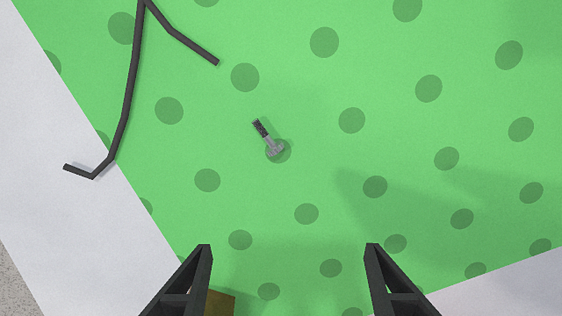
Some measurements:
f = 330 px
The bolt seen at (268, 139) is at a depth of 6.4 in.
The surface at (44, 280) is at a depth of 7.6 in.
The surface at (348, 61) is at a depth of 6.2 in.
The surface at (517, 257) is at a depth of 8.0 in.
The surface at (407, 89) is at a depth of 6.5 in.
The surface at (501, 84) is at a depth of 6.5 in.
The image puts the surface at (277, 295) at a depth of 8.0 in.
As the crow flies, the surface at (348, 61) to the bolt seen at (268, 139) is 2.1 in.
